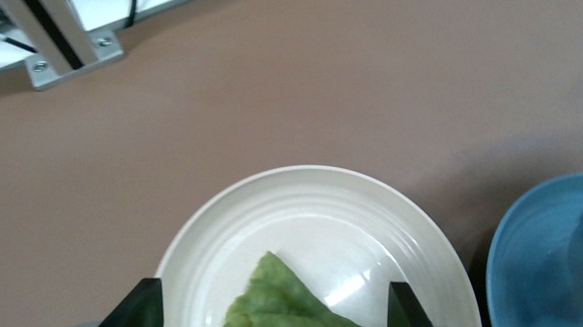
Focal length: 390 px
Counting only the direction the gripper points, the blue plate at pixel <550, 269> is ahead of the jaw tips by 91mm.
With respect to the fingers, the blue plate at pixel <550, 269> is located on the right.
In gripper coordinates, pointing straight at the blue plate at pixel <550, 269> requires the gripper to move down.
